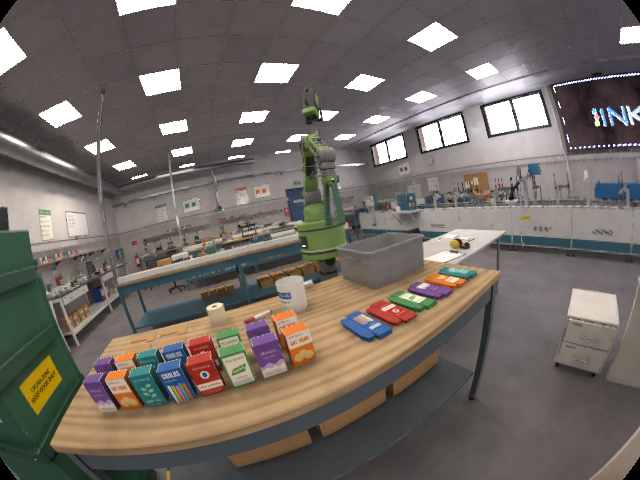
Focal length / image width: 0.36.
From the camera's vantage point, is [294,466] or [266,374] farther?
[294,466]

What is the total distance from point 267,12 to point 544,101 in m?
6.401

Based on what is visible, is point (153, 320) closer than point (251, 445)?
No

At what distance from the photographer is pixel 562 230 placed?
7.542 feet

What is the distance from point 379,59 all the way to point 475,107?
4.205 metres

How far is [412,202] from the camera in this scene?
17.291 feet

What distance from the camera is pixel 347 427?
34.65 inches

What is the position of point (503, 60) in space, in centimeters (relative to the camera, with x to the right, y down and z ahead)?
(343.4, -335.9, 243.7)

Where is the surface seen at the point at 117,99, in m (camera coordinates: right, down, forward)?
(-3.096, -2.148, 2.124)

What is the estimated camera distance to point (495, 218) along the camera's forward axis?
3493mm

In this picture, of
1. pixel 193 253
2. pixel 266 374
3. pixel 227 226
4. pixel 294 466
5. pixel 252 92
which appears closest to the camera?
pixel 266 374

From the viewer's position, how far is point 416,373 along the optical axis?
42.98 inches

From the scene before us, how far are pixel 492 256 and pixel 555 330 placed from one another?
7.884ft

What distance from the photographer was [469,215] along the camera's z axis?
13.172 ft

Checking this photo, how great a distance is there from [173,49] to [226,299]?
11.357 feet

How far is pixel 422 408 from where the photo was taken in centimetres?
88.2

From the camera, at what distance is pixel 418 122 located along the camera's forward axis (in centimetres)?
674.9

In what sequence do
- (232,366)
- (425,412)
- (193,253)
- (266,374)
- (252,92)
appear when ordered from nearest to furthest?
(232,366) < (266,374) < (425,412) < (252,92) < (193,253)

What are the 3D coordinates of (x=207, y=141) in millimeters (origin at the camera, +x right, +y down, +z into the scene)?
(-3039, -2660, 5407)

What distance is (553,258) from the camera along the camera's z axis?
2398 mm

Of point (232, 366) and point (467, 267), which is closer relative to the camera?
point (232, 366)

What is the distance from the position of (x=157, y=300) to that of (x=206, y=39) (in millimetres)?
4953

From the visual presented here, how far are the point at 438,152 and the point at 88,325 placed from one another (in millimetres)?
10618
